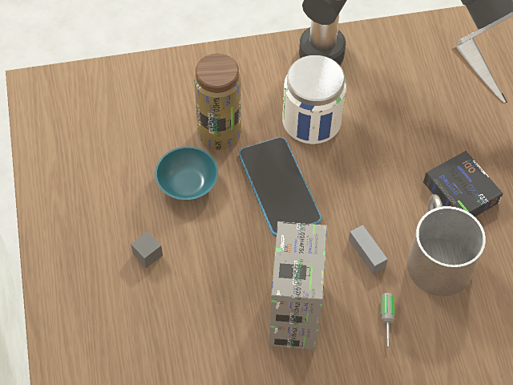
Q: What's the depth to the bowl at (186, 172)? Round it. Reply in plain English.
A: Looks like 1.4 m.
Q: What distance separates the jar at (218, 101) from the camera? Round it. Reply in plain English.
A: Approximately 1.4 m.
Q: What's the spatial distance between the spot at (298, 85) and the bowl at (186, 172)? Round it. Reply in plain English.
A: Straight line: 0.2 m.
Q: Who is nearer to the camera, the spot at (40, 62) or the spot at (116, 242)? Reply in plain English.
A: Going with the spot at (116, 242).
Q: How far is the phone at (278, 184) from where the picture was taken? Round it. Reply in plain English.
A: The phone at (278, 184) sits about 1.4 m away.
Q: how far the spot at (462, 160) from the phone at (278, 184)
Round it. Reply in plain English.
A: Roughly 0.3 m.
